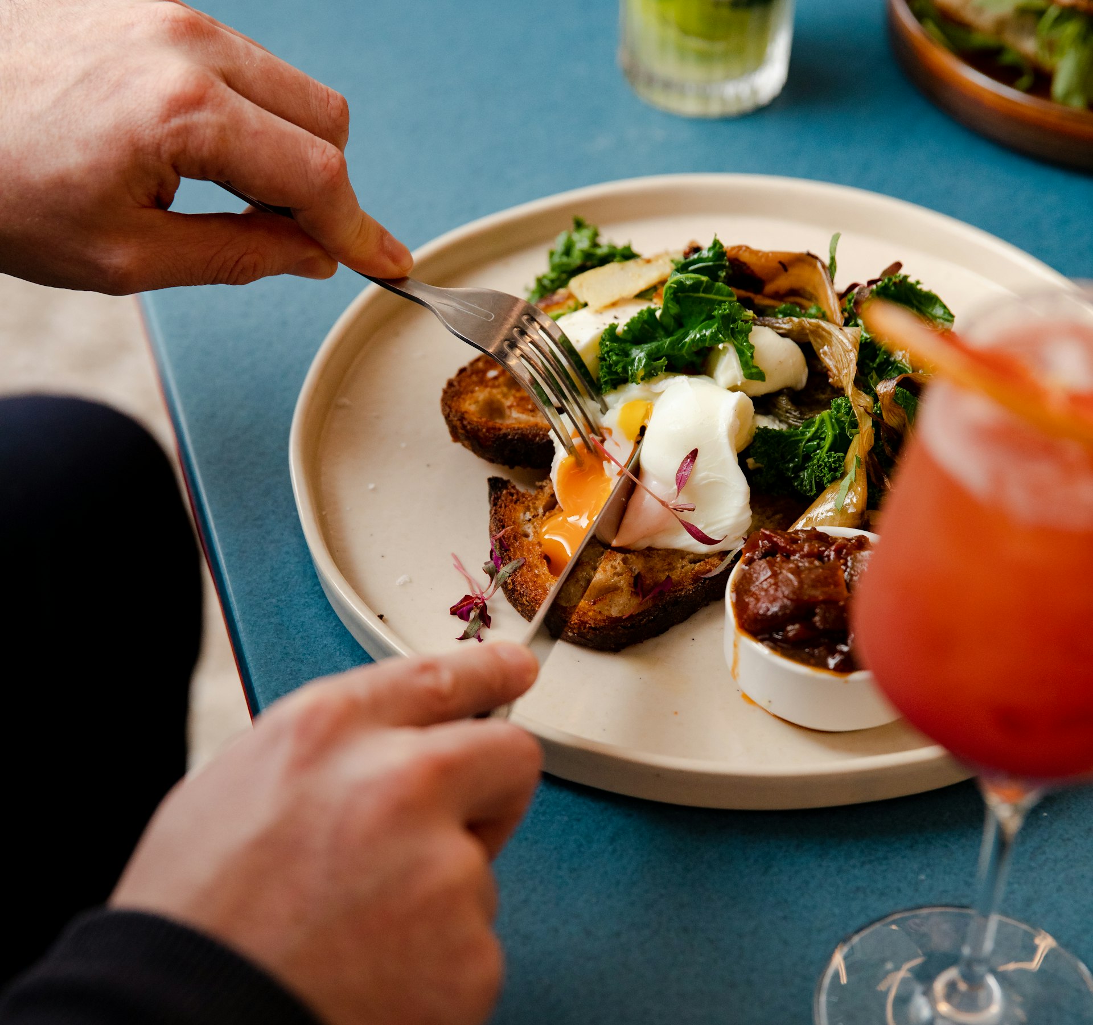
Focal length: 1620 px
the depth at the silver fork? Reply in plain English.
Roughly 0.535 metres.
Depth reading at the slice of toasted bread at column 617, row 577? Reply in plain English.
About 0.513 metres.
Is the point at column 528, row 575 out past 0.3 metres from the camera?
Yep
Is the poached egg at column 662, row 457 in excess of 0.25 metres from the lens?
Yep
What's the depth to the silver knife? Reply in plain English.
The silver knife sits about 0.483 metres away.
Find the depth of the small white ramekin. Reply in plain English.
Around 0.459 metres.
